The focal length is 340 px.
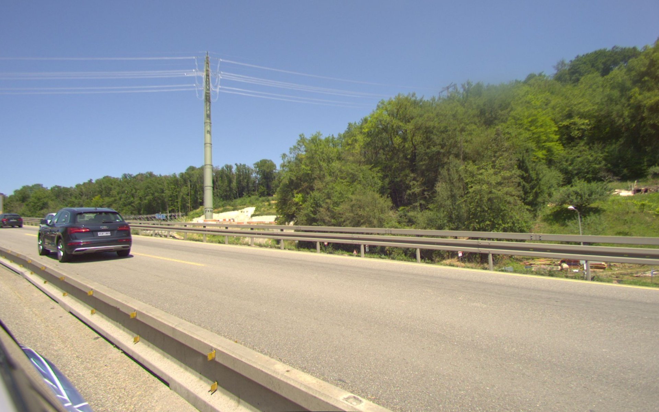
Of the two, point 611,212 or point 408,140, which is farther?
point 408,140

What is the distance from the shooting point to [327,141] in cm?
7302

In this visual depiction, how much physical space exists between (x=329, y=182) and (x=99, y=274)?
5632 centimetres

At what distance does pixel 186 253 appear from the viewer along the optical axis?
40.6 feet

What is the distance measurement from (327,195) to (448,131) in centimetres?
2172

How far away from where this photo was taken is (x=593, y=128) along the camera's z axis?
58397 mm

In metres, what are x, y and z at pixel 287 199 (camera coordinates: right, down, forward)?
(-8.67, -1.13, 79.64)

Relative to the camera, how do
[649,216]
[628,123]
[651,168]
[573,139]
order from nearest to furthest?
[649,216], [651,168], [628,123], [573,139]

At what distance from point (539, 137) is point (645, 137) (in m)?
14.6

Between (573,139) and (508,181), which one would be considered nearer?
(508,181)

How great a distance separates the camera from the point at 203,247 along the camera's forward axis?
14.9 m

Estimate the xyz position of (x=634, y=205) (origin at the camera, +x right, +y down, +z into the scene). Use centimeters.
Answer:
(3845, 3, 4244)

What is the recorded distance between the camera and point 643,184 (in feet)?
151

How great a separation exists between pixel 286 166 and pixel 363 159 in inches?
813

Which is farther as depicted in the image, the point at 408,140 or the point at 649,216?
the point at 408,140

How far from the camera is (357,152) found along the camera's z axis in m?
70.7

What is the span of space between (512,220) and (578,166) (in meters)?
22.8

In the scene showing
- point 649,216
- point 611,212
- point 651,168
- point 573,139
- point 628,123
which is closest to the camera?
point 649,216

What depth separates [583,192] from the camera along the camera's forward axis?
4197 cm

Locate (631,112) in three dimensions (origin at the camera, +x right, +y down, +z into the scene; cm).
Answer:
(4305, -1253, 4802)

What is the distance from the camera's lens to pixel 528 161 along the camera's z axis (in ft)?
149

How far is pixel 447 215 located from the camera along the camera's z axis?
45144 mm

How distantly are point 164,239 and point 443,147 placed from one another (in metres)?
45.4
